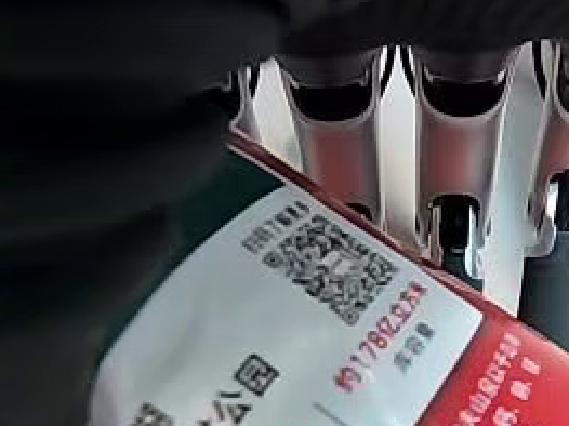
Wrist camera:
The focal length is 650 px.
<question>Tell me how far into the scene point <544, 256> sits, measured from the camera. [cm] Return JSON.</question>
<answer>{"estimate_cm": 12.9}</answer>
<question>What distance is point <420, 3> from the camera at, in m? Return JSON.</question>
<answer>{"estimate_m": 0.073}</answer>
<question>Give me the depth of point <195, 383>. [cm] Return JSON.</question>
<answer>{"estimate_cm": 8.0}</answer>
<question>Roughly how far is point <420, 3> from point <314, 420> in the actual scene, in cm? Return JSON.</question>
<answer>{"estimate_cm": 4.9}</answer>
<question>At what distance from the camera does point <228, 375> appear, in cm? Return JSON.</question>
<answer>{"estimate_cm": 8.0}</answer>
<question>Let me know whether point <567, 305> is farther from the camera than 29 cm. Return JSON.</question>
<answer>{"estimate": false}</answer>
